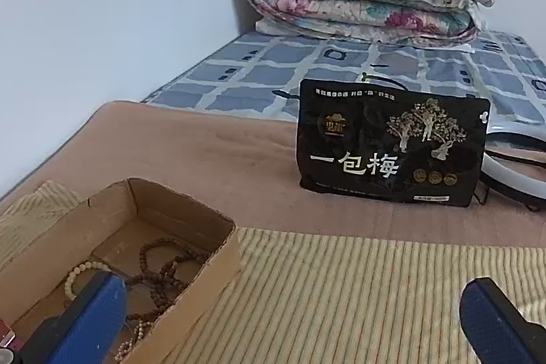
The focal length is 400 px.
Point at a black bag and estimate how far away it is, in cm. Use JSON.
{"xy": [392, 151], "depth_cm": 49.1}
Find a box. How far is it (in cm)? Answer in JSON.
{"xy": [162, 332], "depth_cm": 29.8}
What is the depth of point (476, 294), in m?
0.098
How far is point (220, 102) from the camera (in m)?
0.807
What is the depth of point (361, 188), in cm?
51.6
